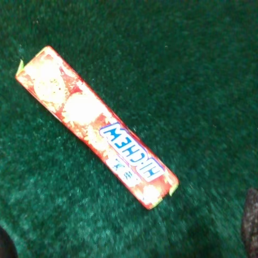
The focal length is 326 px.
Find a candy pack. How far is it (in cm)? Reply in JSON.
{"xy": [98, 126], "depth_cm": 21.0}
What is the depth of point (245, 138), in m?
0.24
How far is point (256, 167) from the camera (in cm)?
24.8
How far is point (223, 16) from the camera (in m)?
0.23
